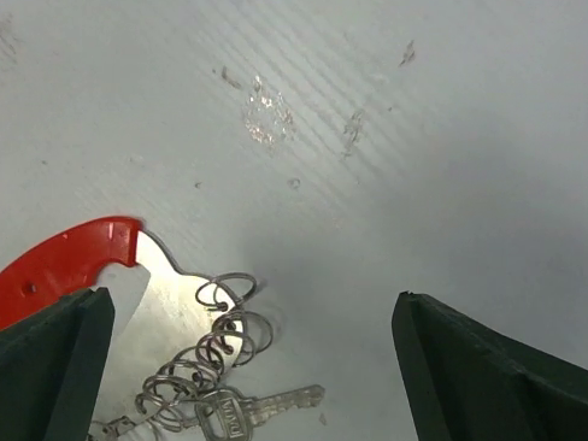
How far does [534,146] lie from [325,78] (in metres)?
0.075

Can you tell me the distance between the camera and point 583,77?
177mm

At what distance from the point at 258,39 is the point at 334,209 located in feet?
0.228

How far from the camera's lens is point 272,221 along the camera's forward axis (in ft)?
0.659

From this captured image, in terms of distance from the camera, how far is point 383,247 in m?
0.193

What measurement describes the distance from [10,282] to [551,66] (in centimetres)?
23.1

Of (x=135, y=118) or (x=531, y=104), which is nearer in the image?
(x=531, y=104)

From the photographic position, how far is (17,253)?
0.737 ft

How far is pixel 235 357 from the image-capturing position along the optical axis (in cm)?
20.8

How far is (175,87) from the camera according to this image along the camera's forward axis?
0.205 meters

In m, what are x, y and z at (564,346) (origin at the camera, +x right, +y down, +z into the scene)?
(0.093, 0.043, 0.184)

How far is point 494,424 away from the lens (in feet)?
0.291

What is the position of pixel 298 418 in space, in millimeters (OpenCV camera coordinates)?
(1, 78, 205)

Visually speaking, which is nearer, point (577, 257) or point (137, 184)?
point (577, 257)

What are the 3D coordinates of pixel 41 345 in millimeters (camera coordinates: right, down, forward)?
(-50, 25, 99)

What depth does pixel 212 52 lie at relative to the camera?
0.201 meters

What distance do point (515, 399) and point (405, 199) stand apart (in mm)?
114

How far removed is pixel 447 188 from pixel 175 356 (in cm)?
12.6

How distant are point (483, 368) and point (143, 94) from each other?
16.6cm

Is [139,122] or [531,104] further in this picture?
[139,122]

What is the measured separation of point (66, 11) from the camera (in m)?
0.211
